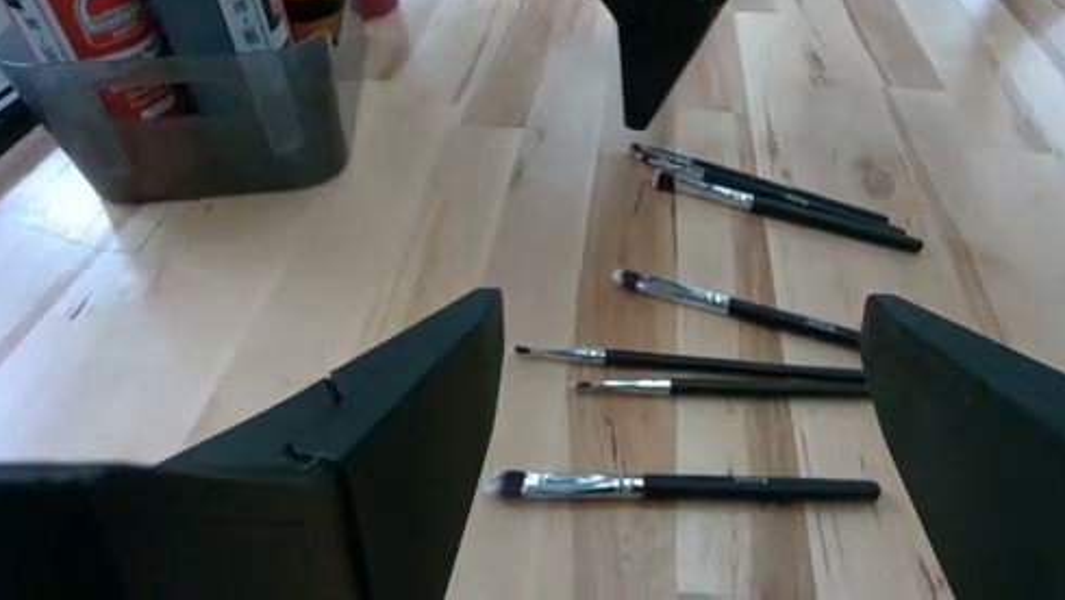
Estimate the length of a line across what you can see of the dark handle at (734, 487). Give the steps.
True size ≈ 8.2 cm
Edge pixels: (644, 486), (878, 491)
Size in the image = √((878 - 644)² + (491 - 486)²) = 234 px
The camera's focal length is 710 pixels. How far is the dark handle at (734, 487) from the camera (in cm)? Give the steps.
Distance = focal length × true size / size in the image = 710 × 8.2 / 234 = 24.9 cm
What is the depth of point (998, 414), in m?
0.074
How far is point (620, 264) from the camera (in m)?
0.331
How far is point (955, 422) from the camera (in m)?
0.082
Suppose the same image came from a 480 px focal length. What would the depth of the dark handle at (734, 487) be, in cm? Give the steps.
Distance = focal length × true size / size in the image = 480 × 8.2 / 234 = 16.8 cm
